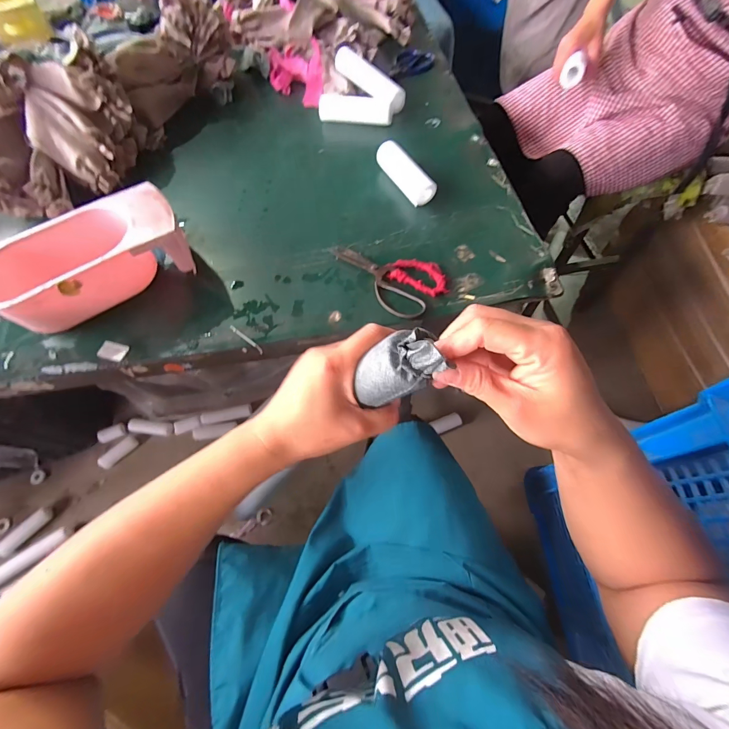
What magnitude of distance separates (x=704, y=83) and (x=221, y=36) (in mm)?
1063

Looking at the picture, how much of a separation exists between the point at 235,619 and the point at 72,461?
109.9cm

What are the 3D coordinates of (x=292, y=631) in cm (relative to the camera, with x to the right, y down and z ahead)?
(-9.3, 34.3, 44.2)

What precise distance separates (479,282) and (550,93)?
70.2cm

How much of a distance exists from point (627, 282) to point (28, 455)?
2037 millimetres

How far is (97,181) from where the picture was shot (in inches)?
26.34

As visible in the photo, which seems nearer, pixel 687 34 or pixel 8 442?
pixel 687 34

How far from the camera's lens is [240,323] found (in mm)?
539

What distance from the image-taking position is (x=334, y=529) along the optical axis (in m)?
0.580

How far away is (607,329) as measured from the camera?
129.8cm

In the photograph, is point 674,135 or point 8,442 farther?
point 8,442

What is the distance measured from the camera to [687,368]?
41.23 inches

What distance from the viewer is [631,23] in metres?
0.779

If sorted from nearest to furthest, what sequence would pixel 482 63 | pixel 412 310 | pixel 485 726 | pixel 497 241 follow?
pixel 485 726
pixel 412 310
pixel 497 241
pixel 482 63

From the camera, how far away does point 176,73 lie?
2.544ft

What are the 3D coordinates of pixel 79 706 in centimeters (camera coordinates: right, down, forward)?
(-16.8, 20.1, 20.2)

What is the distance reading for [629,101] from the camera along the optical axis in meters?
0.764

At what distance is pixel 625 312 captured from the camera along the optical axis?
1.218 m

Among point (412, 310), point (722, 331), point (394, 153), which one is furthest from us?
point (722, 331)

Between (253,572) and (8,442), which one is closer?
(253,572)

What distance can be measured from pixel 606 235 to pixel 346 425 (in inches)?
64.59

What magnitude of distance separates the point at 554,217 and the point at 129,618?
1.060 meters

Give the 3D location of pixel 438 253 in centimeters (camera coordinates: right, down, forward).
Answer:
(12.3, -18.4, 57.0)
